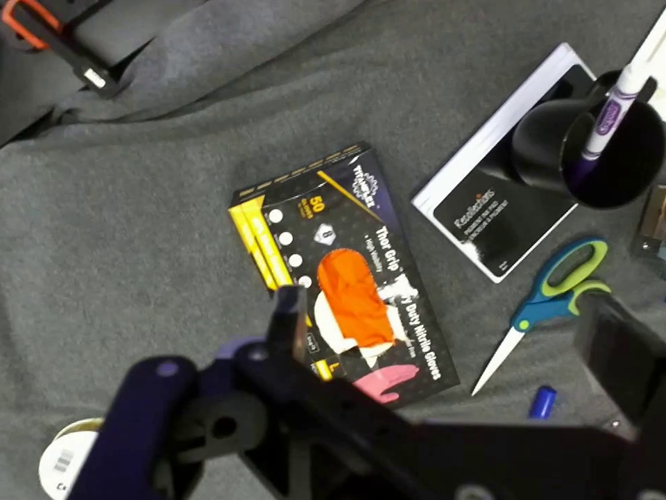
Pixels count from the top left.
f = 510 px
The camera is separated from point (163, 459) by 0.085 m.
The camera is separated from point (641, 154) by 0.394 m.
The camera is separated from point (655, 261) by 0.479 m.
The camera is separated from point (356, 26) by 0.457 m.
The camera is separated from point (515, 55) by 0.472 m.
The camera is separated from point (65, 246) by 0.494 m.
